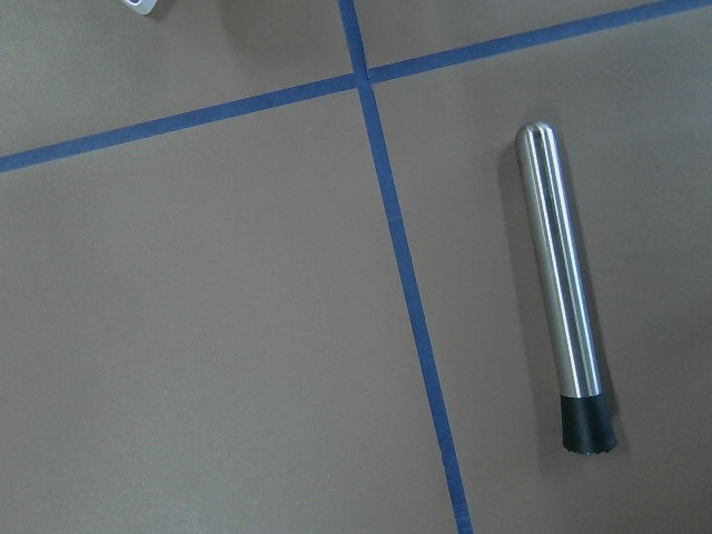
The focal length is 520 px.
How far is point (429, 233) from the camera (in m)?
0.341
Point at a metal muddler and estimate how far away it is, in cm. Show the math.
Location: (590, 434)
Edges: (526, 124), (591, 453)
Size in the image = √((591 - 526)² + (453 - 124)²) = 335 px
Actual size ≈ 21.1 cm
Distance from the camera = focal length × actual size / size in the image = 520 × 21.1 / 335 = 32.8 cm
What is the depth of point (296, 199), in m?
0.341
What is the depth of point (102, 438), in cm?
35.0
